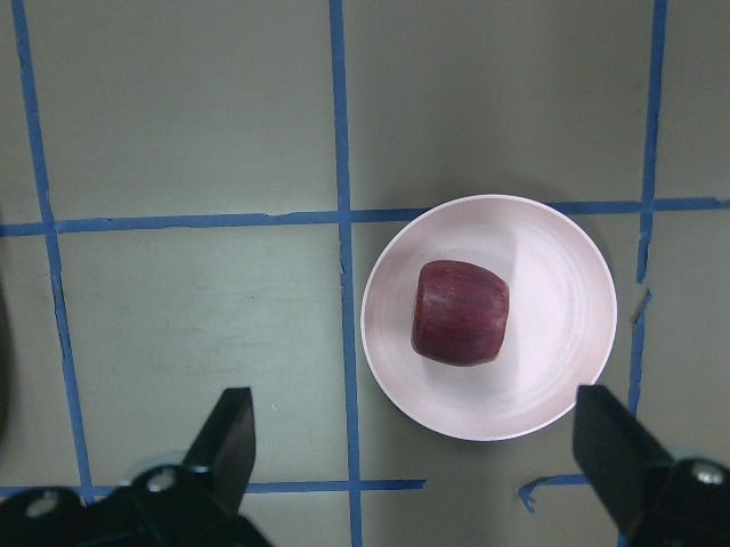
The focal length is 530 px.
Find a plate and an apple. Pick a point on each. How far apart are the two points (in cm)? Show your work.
Plate: at (561, 324), depth: about 43.8 cm
Apple: at (462, 299), depth: about 35.9 cm
Gap in the image plane: about 9.8 cm
Depth gap = 43.8 - 35.9 = 7.9 cm
Straight-line distance = sqrt(gap in the image plane^2 + depth gap^2) = sqrt(9.8^2 + 7.9^2) = 12.6 cm
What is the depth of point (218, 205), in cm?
42.8
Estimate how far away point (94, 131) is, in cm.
41.8
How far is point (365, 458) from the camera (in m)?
0.469
